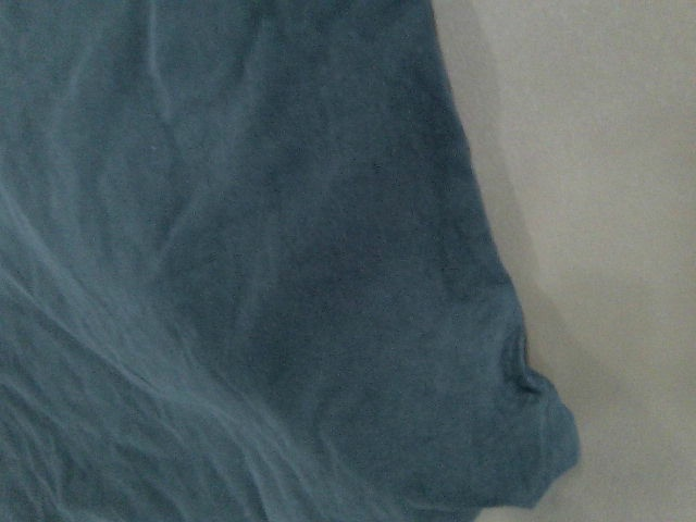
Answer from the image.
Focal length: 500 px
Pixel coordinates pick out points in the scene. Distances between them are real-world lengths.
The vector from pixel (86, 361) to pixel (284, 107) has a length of 7 inches.
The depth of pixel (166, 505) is 10 inches.
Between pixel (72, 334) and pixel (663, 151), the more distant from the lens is pixel (72, 334).
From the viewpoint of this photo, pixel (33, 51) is 8 inches away.
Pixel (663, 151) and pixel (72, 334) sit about 10 inches from each other.
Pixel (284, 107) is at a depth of 7 inches.
